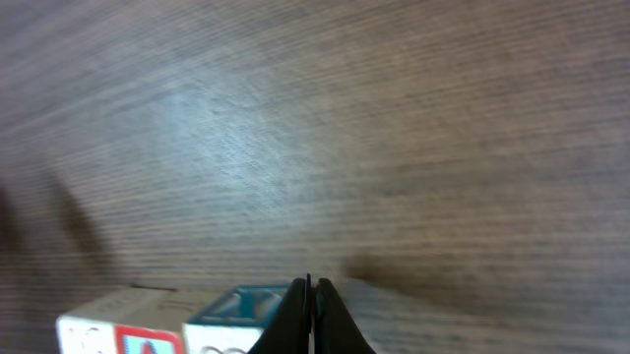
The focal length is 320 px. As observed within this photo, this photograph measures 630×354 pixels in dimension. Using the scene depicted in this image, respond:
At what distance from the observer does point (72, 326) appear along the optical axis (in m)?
0.113

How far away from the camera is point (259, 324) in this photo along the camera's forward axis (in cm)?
9.2

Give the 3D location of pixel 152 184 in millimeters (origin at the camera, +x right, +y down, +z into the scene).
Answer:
(-67, 4, 134)

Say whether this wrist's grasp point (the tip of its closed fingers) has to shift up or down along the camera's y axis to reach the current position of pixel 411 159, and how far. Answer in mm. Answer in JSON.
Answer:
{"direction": "up", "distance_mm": 40}

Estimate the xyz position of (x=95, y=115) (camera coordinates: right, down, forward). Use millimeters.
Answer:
(-97, -27, 143)

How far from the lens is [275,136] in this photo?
4.40 inches

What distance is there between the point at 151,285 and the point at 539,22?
16.7 cm

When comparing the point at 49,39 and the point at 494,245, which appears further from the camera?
the point at 49,39

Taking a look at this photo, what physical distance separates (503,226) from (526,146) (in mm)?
23

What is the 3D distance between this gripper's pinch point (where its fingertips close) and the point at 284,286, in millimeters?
23

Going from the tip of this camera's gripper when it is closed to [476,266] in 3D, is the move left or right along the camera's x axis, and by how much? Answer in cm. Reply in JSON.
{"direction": "right", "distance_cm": 4.8}

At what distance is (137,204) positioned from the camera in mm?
138

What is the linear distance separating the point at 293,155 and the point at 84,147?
107 millimetres

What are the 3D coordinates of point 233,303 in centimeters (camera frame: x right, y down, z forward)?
(-2.7, 4.4, 10.9)

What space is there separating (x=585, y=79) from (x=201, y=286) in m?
0.142

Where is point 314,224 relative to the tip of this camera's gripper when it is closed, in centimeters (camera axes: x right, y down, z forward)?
(0.1, -1.8, 1.4)

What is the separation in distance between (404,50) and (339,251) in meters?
0.066

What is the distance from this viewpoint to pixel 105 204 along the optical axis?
0.145 meters

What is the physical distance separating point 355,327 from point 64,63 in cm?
17.1

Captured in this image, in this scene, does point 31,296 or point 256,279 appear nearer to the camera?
point 256,279

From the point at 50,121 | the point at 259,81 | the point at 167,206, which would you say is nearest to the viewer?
the point at 259,81

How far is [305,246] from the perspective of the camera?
111 mm

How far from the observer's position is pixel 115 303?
0.125 metres

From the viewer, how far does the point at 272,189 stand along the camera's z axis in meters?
0.114

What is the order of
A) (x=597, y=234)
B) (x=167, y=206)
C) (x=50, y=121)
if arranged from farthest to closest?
(x=50, y=121) → (x=167, y=206) → (x=597, y=234)

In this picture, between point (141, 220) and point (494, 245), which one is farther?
point (141, 220)

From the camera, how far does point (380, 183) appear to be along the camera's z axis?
0.328ft
